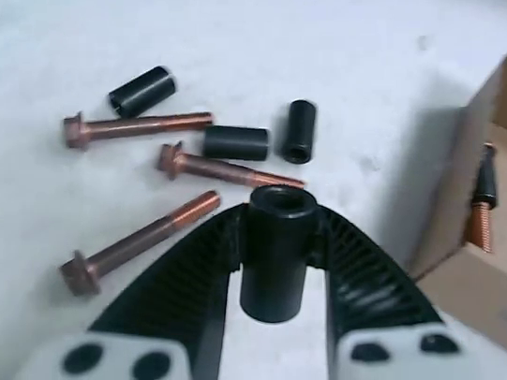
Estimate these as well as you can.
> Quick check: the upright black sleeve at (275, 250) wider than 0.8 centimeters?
Yes
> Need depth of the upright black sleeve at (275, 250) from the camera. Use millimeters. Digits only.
123
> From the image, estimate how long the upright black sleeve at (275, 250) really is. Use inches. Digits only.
1.7
